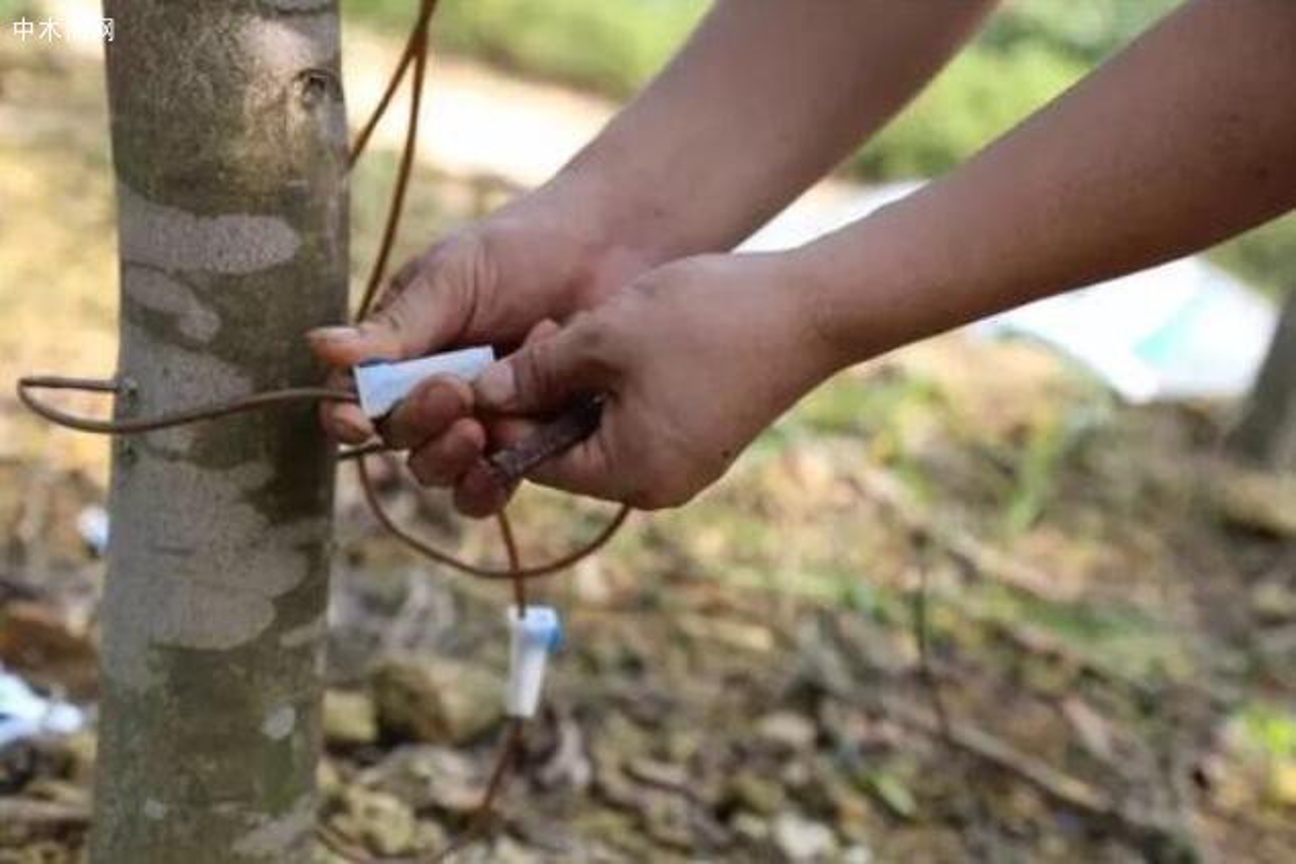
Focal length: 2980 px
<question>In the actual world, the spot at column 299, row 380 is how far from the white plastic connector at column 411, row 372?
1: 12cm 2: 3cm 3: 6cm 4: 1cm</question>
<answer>3: 6cm</answer>
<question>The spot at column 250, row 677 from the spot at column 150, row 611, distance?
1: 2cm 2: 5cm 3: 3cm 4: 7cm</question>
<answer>2: 5cm</answer>
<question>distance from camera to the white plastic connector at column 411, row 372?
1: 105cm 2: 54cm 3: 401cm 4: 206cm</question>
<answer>1: 105cm</answer>
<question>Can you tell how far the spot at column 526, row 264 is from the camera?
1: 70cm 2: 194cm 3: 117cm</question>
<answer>3: 117cm</answer>
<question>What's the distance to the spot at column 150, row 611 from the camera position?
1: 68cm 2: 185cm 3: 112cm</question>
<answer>3: 112cm</answer>
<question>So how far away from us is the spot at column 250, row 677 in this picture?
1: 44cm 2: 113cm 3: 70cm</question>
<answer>2: 113cm</answer>
